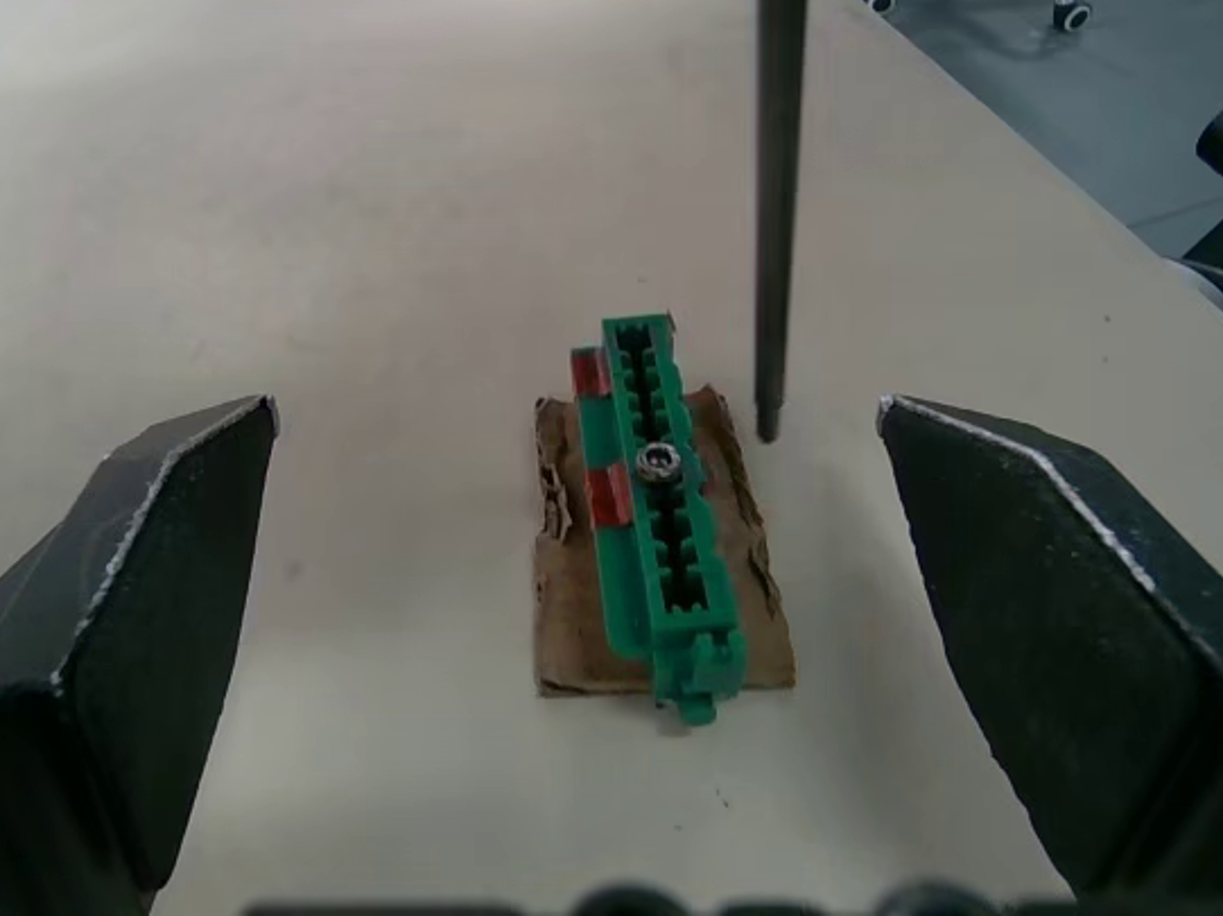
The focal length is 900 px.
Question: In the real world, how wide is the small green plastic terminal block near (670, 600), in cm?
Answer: 1.3 cm.

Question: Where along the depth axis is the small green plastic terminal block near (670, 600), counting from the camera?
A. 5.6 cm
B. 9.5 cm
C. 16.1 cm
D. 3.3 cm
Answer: B.

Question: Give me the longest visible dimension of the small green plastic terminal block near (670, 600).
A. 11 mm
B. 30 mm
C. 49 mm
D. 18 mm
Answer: C.

